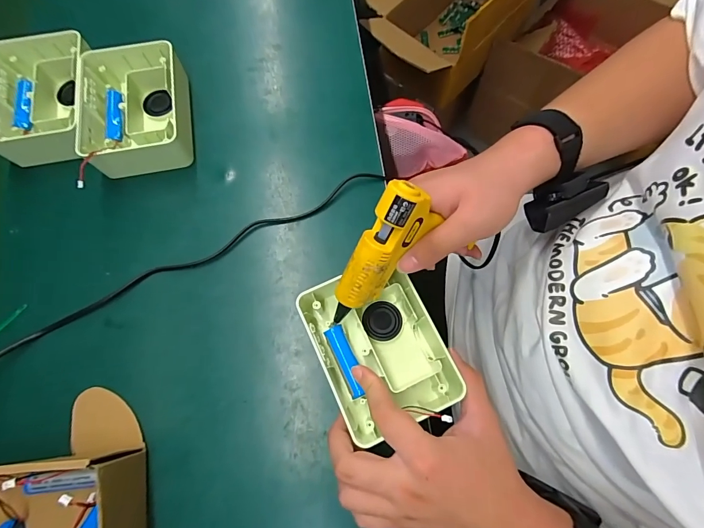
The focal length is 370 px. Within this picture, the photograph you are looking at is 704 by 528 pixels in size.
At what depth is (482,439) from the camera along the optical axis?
11.50 inches

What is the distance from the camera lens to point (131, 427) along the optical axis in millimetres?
345

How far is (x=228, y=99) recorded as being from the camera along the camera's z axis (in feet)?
1.488

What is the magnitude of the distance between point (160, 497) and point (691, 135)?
0.516 meters

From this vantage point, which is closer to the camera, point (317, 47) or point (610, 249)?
point (610, 249)

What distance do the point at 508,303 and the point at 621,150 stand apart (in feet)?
0.608

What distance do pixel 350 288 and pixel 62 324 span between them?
11.90 inches

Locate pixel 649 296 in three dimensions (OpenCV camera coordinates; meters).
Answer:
(0.233, 0.025, 0.288)

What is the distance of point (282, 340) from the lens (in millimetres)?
369

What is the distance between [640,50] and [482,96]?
860 millimetres

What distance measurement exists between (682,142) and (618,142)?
0.315 ft

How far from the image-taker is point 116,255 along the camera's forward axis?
397 millimetres

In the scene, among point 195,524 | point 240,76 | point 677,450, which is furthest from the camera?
point 240,76

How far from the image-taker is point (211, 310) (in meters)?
0.380

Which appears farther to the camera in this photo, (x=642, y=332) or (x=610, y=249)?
(x=610, y=249)

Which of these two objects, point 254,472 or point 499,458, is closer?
point 499,458

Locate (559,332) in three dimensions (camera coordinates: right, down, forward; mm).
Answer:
(183, 61, 325)

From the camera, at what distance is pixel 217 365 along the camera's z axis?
365 millimetres

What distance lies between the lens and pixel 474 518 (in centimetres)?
27.0

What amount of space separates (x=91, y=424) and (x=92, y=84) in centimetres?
36.9

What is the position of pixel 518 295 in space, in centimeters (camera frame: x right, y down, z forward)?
(16.9, 3.2, 37.2)

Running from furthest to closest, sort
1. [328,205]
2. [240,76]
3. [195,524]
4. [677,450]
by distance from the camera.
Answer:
[240,76], [328,205], [195,524], [677,450]

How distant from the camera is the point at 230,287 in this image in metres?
0.386
